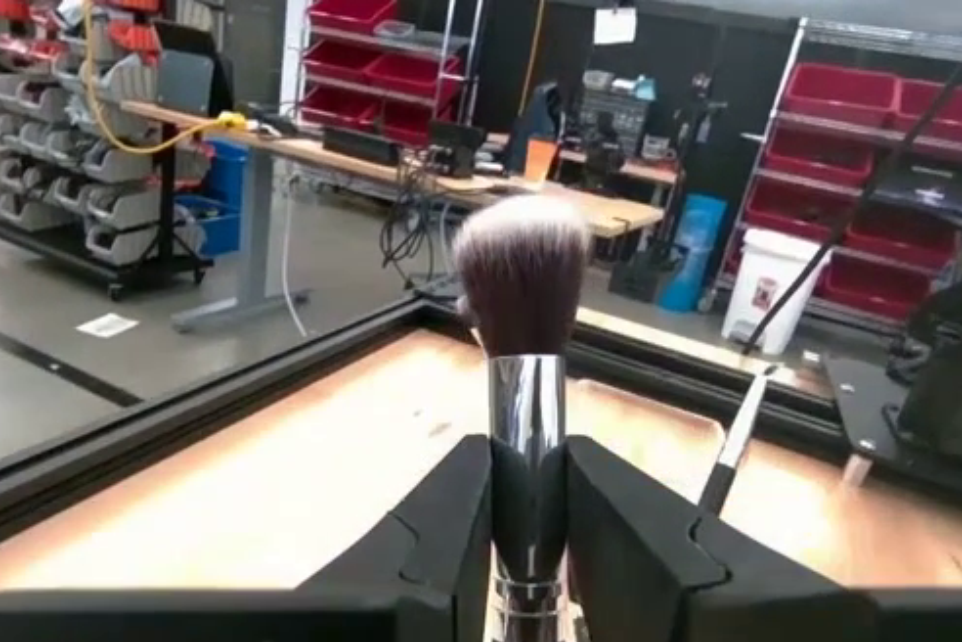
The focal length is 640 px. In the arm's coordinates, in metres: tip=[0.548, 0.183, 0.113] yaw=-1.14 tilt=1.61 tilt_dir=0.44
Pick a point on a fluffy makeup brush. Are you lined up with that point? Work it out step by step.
Fluffy makeup brush: pixel (521, 372)
Where the gripper would land if it went straight down: (531, 468)
Offset right in the picture ≈ -0.006 m
Offset up in the picture ≈ -0.003 m
Picture right, in the arm's axes = (cos(yaw), sin(yaw)) = (cos(-1.14), sin(-1.14)) = (0.418, -0.909)
Picture up, in the arm's axes = (-sin(yaw), cos(yaw)) = (0.909, 0.418)
Move = offset right × picture right + offset up × picture up = -0.006 × (0.418, -0.909) + (-0.003) × (0.909, 0.418) = (-0.005, 0.004) m
Target = tip + move = (0.548, 0.183) + (-0.005, 0.004) = (0.543, 0.187) m
Length of the move = √((-0.005)² + 0.004²) = 0.006 m
Lined up (within 0.02 m)? 0.006 < 0.02, so yes
